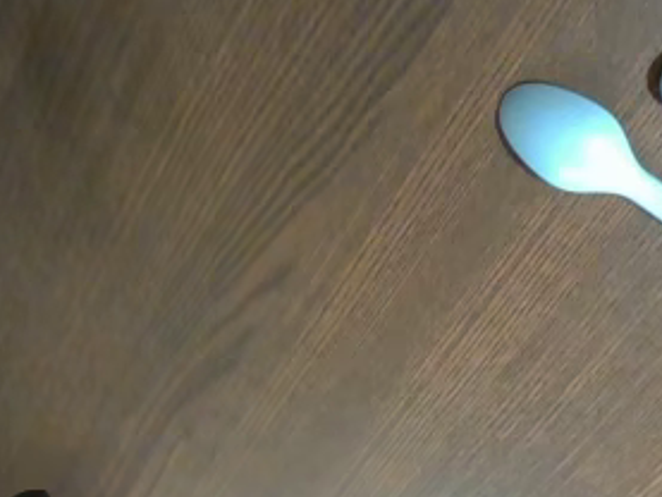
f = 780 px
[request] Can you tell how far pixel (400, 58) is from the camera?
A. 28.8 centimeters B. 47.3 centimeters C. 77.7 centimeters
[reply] A.
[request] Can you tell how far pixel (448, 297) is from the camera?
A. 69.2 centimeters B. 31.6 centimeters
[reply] B.
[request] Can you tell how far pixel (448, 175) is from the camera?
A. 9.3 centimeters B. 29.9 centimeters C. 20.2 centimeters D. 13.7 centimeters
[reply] B.
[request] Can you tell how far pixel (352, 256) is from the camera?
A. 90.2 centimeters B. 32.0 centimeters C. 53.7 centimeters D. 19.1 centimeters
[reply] B.
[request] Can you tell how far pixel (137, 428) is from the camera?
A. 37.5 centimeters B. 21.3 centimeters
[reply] A.
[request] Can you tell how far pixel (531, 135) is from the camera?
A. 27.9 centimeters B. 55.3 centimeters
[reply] A.
